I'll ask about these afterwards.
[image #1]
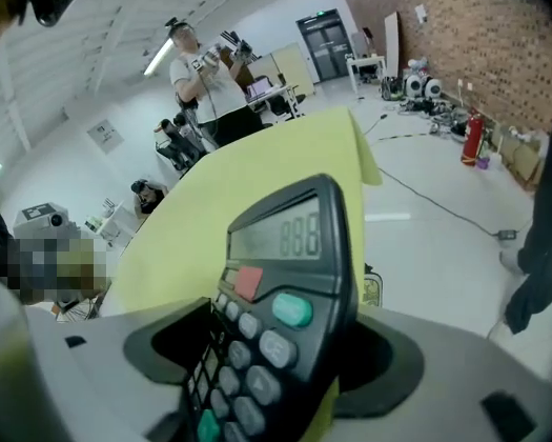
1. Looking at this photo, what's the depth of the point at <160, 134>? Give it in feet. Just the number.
6.4
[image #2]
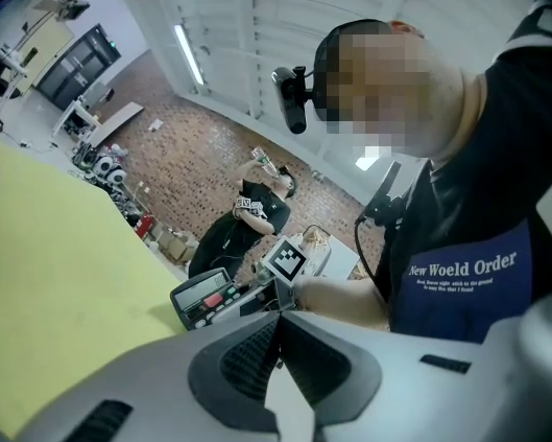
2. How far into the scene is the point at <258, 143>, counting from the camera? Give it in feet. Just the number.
9.1
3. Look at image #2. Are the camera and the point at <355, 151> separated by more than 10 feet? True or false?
False.
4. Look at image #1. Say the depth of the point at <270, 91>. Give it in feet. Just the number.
6.0
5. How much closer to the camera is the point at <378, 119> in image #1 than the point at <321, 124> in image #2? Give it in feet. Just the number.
1.6
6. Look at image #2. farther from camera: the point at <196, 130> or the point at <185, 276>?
point at <196, 130>
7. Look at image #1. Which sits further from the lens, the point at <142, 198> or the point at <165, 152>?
point at <165, 152>
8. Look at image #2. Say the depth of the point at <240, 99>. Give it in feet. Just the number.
9.1
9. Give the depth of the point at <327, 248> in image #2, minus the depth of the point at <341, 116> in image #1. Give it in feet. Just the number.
4.9
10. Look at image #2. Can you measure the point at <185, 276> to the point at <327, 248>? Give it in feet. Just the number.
6.2
